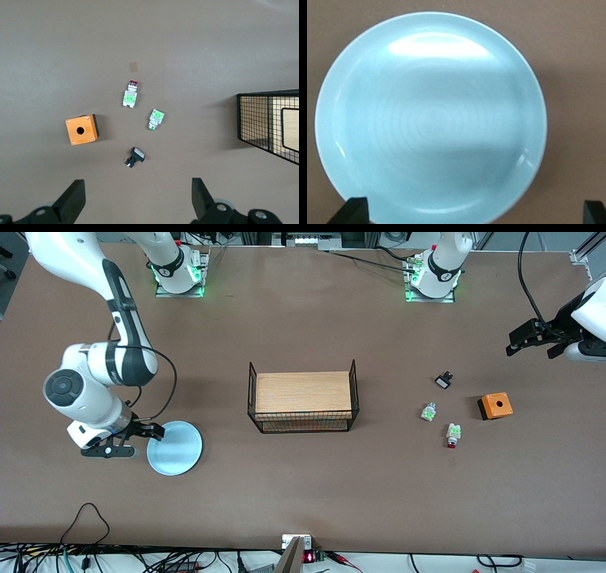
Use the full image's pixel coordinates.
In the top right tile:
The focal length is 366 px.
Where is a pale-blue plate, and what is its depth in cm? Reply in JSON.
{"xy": [431, 122], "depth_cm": 30.7}
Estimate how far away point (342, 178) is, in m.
0.298
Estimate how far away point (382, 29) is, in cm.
28.8
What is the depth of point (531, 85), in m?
0.304
